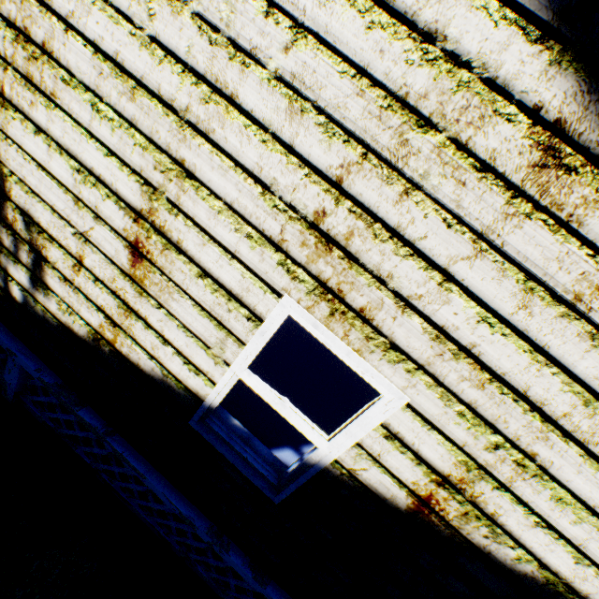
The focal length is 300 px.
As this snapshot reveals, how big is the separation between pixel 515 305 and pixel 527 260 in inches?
9.3

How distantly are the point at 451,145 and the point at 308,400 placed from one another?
4605mm

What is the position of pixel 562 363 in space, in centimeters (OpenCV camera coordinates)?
(137, 33, 155)

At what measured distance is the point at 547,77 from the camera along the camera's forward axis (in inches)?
49.8

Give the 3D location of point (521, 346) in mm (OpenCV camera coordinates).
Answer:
(1184, 252, 1596)

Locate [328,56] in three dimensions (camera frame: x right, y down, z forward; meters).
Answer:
(0.14, -1.22, 1.51)

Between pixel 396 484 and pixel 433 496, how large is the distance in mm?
246

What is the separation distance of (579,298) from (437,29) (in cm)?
141

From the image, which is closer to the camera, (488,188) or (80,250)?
(488,188)

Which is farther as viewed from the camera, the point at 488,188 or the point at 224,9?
the point at 224,9

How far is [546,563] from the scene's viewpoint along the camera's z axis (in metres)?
1.91

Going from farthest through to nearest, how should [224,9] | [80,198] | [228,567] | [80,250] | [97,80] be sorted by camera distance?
[228,567] > [80,250] > [80,198] > [97,80] > [224,9]

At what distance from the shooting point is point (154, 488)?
295 centimetres

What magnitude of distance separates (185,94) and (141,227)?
0.94 m

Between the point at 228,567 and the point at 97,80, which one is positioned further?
the point at 228,567

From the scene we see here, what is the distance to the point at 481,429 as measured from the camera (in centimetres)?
180

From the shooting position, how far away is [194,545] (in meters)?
3.37

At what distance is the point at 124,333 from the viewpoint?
8.55ft

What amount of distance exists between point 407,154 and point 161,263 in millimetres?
1803

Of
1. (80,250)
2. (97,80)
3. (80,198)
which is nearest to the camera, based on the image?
(97,80)

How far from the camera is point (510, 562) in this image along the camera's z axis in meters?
2.00

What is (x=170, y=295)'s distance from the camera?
2307mm

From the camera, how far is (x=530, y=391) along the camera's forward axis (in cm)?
165
